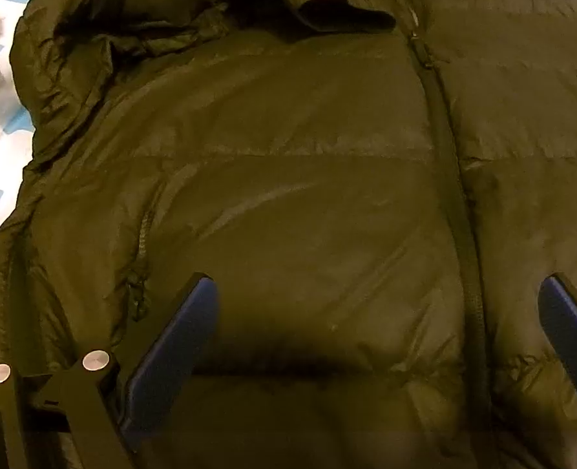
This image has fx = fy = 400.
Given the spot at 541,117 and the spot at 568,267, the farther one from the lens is the spot at 541,117.
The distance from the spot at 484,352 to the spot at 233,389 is 0.09 m.
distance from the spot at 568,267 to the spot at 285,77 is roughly 0.19 m
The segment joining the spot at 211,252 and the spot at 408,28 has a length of 0.25 m.
